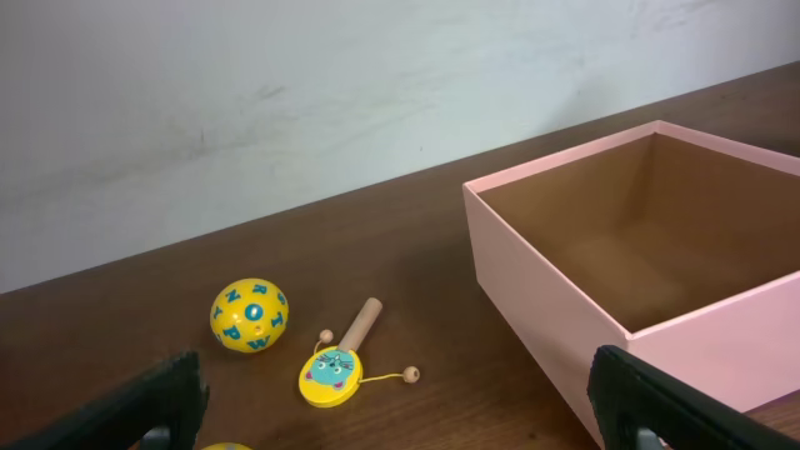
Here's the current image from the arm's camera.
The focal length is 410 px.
Prompt: To come at the one-eyed yellow ball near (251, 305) from its side facing the gripper, should you approach it from its left or right, in the camera's view?
Response: Right

Prompt: From the camera's point of view, which way should the gripper move to get away from the one-eyed yellow ball, left or right?
Response: Right

